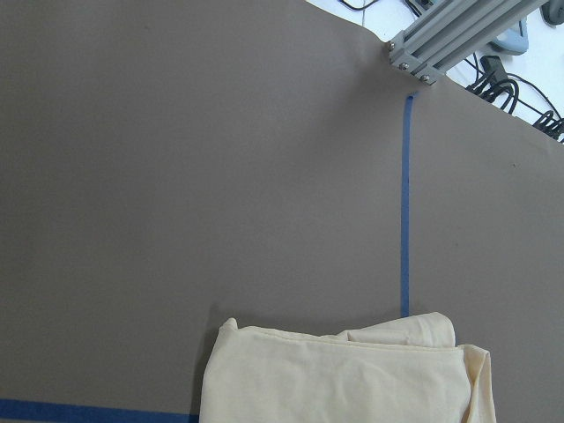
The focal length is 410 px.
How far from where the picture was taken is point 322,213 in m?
0.363

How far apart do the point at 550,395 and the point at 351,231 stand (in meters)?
0.294

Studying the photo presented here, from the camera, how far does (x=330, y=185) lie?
0.376 meters

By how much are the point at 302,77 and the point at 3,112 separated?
0.819 ft

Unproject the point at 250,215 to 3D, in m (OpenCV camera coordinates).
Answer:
(-0.025, 0.001, 0.328)

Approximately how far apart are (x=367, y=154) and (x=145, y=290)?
0.248 metres

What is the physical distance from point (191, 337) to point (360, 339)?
14.0 centimetres

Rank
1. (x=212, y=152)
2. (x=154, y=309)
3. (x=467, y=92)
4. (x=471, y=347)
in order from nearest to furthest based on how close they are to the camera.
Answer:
1. (x=154, y=309)
2. (x=212, y=152)
3. (x=471, y=347)
4. (x=467, y=92)

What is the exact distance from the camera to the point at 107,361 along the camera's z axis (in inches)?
9.99

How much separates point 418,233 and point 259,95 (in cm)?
20.6

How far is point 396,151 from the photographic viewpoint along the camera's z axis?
0.431m

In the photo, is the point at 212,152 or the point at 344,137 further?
the point at 344,137

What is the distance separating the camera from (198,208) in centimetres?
31.0

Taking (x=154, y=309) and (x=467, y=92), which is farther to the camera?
(x=467, y=92)

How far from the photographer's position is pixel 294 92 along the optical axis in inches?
15.26

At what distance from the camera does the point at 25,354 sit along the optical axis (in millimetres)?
236

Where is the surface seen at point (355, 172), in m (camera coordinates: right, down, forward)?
(0.071, -0.040, 0.395)

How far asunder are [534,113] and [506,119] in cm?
28.3

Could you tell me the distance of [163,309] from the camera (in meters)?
0.278

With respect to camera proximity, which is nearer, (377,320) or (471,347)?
(377,320)

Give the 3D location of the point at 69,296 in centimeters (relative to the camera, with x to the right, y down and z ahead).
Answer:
(-13.2, 5.1, 25.4)

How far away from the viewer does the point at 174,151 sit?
1.030 ft

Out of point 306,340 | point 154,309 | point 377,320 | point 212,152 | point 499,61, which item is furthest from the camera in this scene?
point 499,61
